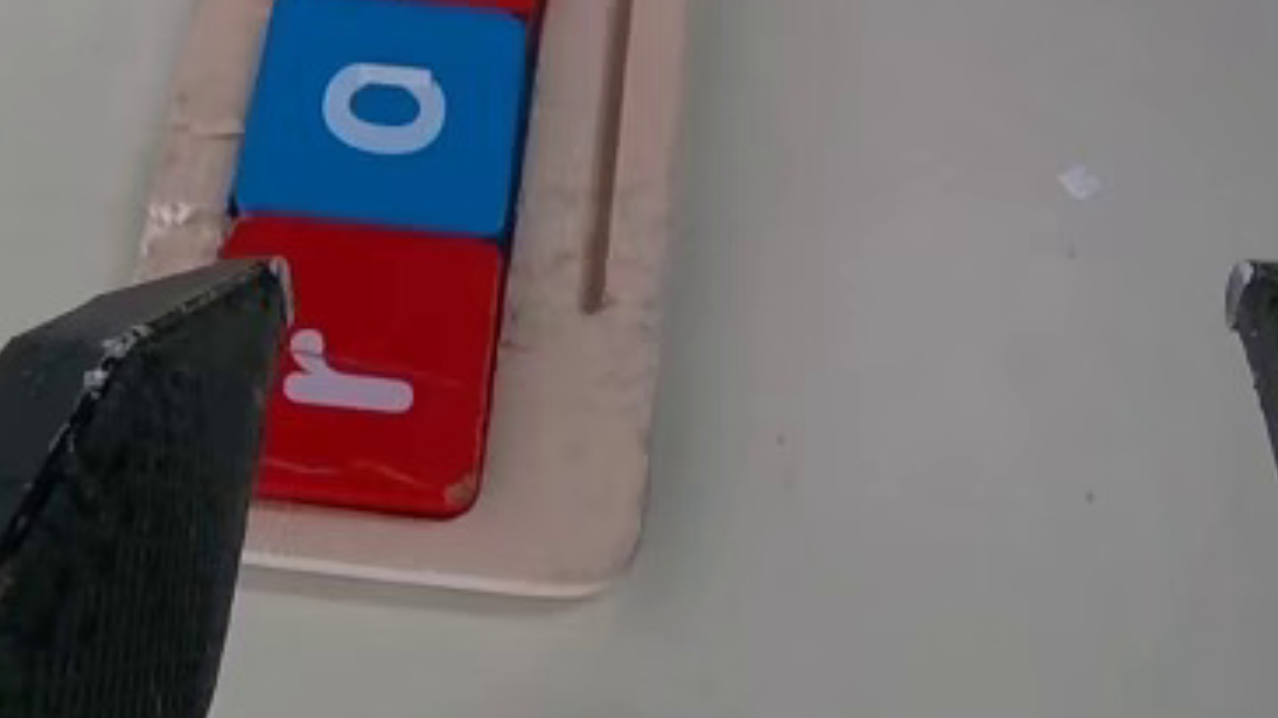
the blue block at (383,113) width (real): 0.030m
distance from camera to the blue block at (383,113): 0.156m
